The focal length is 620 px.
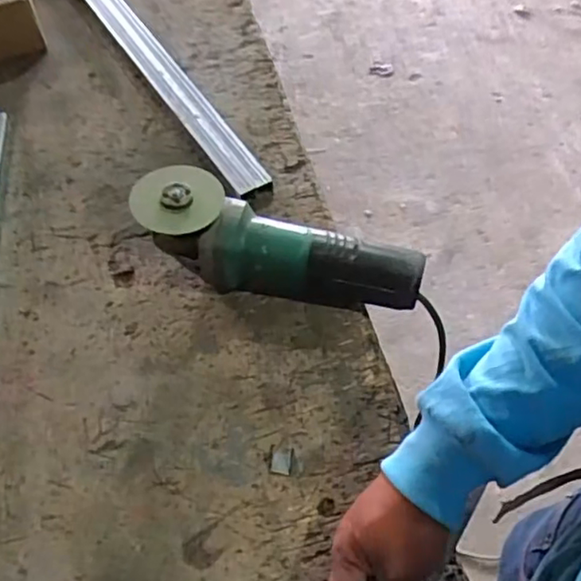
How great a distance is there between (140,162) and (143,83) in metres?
0.137

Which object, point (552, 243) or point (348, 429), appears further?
point (552, 243)

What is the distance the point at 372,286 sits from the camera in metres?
0.579

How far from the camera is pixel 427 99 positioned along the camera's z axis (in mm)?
1849

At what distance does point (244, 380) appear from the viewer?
57.7 centimetres

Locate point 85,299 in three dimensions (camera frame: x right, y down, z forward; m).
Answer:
(-0.202, 0.011, 0.642)

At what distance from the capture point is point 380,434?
0.533 meters

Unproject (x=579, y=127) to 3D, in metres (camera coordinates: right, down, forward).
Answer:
(0.821, -0.457, 1.769)

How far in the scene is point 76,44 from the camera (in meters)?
0.893

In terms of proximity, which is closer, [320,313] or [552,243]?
[320,313]

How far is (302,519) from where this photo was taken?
1.627 ft

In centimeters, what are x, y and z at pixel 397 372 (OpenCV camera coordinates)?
(24.2, 18.5, 137.9)

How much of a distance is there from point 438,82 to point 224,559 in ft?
5.637

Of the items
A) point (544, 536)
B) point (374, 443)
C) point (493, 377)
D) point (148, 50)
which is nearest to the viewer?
point (493, 377)

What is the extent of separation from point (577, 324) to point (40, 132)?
66.1 centimetres

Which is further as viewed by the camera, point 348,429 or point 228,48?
point 228,48

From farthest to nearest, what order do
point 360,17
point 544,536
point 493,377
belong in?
point 360,17 → point 544,536 → point 493,377

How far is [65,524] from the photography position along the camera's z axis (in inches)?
20.10

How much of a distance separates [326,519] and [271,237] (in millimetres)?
259

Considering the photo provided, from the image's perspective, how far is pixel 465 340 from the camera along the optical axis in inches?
55.71

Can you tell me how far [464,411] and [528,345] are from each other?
57 millimetres

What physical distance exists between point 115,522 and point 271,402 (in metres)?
0.164

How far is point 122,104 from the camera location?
2.664 feet
